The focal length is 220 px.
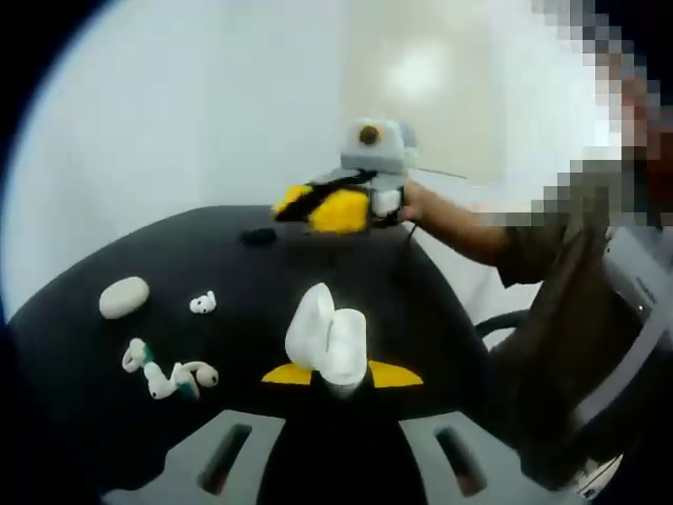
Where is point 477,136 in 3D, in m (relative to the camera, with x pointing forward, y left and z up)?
(0.599, -0.480, 0.440)

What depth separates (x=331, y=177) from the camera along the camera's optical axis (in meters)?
0.23

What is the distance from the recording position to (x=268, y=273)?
0.24m

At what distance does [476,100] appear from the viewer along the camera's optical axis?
0.54 meters

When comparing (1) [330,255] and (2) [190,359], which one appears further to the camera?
(1) [330,255]

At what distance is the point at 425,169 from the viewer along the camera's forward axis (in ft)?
2.21

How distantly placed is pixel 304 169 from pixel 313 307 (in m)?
0.68

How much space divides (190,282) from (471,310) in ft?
3.25

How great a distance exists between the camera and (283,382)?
0.08 meters

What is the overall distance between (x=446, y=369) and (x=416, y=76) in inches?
32.61

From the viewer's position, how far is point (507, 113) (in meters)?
0.53

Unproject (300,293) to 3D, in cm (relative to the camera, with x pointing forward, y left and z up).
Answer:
(21.1, 4.2, -3.2)

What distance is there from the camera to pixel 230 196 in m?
0.73

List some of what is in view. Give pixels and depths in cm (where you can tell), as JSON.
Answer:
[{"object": "open white charging case", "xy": [328, 339], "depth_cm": 10.5}, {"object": "black table", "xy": [84, 421]}, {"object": "shut white oval case", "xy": [123, 297]}]

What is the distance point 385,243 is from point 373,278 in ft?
0.46

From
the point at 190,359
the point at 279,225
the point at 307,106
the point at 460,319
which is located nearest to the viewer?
the point at 190,359

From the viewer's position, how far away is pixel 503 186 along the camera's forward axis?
0.66 metres

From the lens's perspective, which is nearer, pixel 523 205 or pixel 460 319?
pixel 460 319
